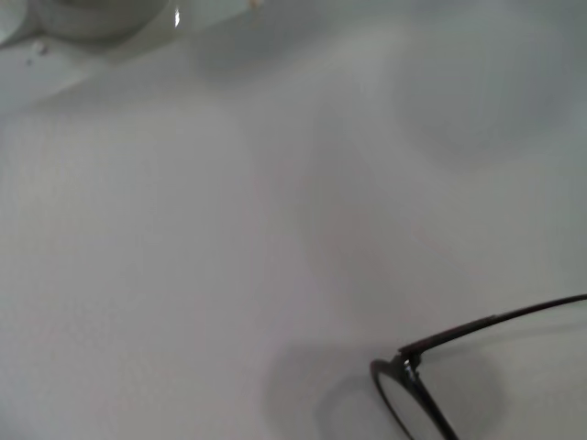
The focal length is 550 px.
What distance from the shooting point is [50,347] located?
263mm

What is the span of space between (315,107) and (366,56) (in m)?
0.04

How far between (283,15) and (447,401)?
0.22 meters

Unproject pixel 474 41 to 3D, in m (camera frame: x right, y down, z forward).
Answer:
(0.096, -0.099, 0.308)

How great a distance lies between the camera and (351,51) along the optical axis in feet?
0.98

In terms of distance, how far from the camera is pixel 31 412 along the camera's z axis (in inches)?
10.21

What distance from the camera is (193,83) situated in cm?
28.9

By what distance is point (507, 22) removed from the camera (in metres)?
0.31

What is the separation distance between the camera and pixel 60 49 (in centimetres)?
30.2

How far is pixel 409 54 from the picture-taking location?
0.30m

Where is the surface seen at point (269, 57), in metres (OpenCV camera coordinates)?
(-0.016, -0.087, 0.294)

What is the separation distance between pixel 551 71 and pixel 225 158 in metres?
0.19

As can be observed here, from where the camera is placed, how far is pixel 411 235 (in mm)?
290

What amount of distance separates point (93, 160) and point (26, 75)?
67 millimetres

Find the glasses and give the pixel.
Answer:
(410, 362)
